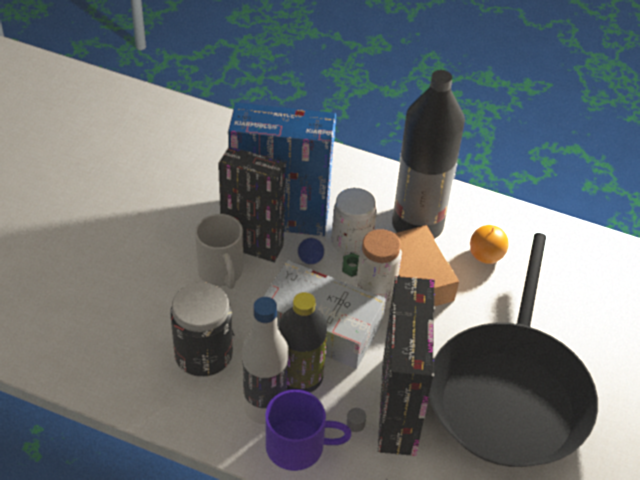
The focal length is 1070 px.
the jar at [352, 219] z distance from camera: 5.4 feet
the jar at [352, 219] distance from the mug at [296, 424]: 1.1 feet
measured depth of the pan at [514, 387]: 5.1 feet
